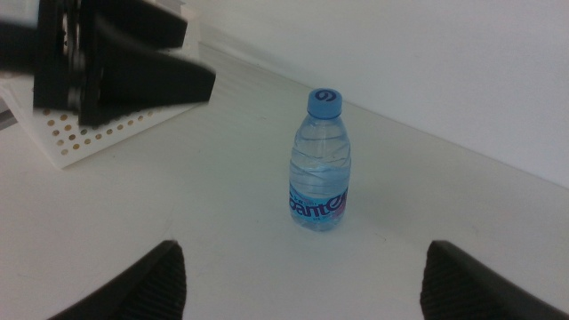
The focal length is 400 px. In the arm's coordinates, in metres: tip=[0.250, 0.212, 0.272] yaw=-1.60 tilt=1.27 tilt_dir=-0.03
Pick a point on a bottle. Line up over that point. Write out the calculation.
Bottle: pixel (321, 160)
Going straight down, the gripper lands: below the picture
Gap right in the picture ≈ 0.025 m
Gap up in the picture ≈ 0.219 m
Picture right, in the arm's axes = (cos(yaw), sin(yaw)) = (cos(-1.60), sin(-1.60)) = (-0.029, -1.000)
Picture up, in the arm's axes = (-sin(yaw), cos(yaw)) = (1.000, -0.029)
Move = gap right · picture right + gap up · picture up = 0.025 · (-0.029, -1.000) + 0.219 · (1.000, -0.029) = (0.218, -0.031) m
Goal = tip + move = (0.250, 0.212) + (0.218, -0.031) = (0.468, 0.181) m
Length of the move = √(0.218² + (-0.031)²) = 0.220 m
Already lined up (within 0.02 m)? 0.220 ≥ 0.02, so no
